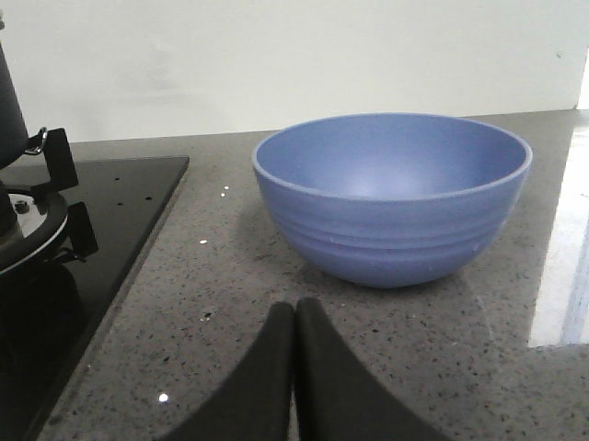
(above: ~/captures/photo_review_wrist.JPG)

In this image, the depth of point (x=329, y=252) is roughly twenty-two centimetres.
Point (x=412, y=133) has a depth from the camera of thirty-two centimetres.
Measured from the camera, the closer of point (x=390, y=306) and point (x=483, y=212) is point (x=483, y=212).
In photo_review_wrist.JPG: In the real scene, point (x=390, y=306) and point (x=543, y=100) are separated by forty-eight centimetres, point to point.
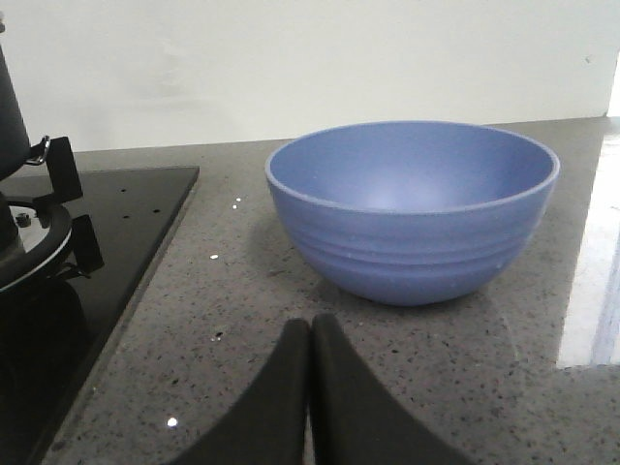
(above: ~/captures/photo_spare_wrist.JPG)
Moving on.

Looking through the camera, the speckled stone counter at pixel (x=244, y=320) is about twenty-five centimetres away.
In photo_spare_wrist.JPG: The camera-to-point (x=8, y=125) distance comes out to twenty-nine centimetres.
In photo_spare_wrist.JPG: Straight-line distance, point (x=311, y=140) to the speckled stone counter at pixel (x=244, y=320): twelve centimetres.
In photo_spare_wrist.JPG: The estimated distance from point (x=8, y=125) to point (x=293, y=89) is thirty-three centimetres.
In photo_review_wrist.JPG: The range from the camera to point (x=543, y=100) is fifty-nine centimetres.
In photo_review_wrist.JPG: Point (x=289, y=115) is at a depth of fifty-eight centimetres.
